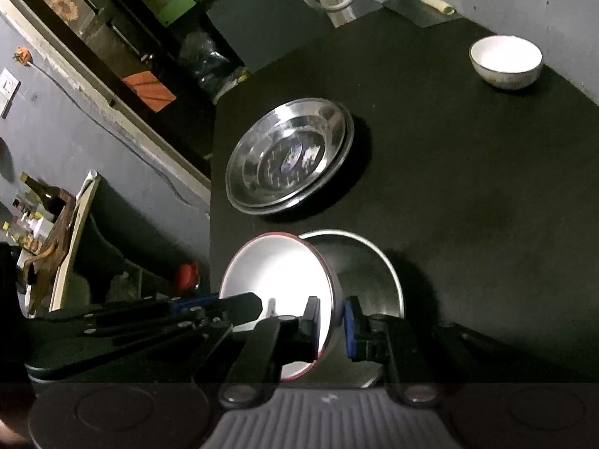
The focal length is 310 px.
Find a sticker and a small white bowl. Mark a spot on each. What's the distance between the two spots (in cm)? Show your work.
Sticker: pixel (290, 157), depth ≈ 36.0 cm
Small white bowl: pixel (506, 62), depth ≈ 26.7 cm
Gap in the image plane ≈ 26.4 cm
Depth gap = 36.0 - 26.7 = 9.3 cm
Distance = √(gap in the image plane² + depth gap²) = √(26.4² + 9.3²) = 28.0 cm
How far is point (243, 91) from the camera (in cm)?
54.9
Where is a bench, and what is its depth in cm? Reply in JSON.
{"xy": [493, 191], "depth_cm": 23.8}
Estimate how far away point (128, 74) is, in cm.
127.3
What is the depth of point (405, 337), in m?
0.08
